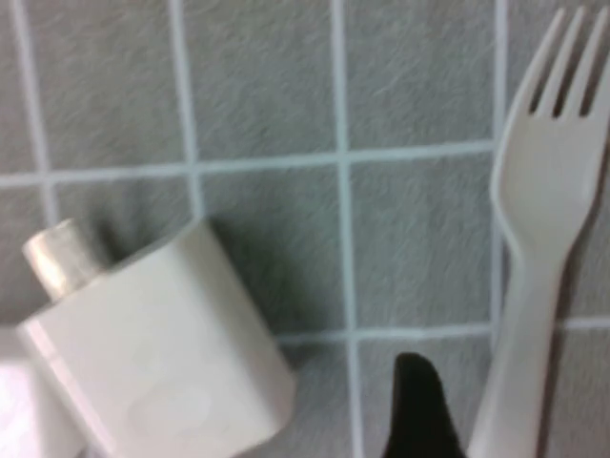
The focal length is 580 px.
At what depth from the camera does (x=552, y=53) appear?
15.7cm

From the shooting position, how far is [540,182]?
16.2cm

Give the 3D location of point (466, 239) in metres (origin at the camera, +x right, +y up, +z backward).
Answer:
(0.047, 0.001, -0.168)

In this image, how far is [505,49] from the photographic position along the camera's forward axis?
0.16 meters

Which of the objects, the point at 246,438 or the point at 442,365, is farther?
the point at 442,365

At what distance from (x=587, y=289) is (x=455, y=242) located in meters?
0.04

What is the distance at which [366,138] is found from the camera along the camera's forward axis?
0.533 ft

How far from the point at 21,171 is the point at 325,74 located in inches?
3.62

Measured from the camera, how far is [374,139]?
0.16 metres

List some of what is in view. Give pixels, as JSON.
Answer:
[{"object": "white block", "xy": [153, 363]}]

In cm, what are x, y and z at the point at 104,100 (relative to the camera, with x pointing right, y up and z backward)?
(-5.6, 4.0, -16.4)

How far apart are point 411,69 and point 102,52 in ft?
0.28

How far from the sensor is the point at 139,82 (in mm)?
162

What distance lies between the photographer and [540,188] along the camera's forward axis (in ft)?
0.53

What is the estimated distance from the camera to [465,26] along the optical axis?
0.15 meters

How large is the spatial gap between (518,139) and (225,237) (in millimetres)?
87
